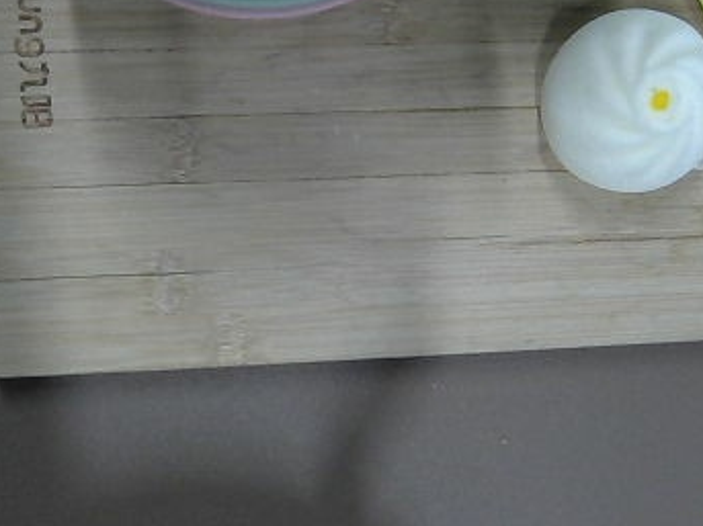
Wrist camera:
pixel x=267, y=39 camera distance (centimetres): 31.5
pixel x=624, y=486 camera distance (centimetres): 36.1
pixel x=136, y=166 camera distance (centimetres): 31.7
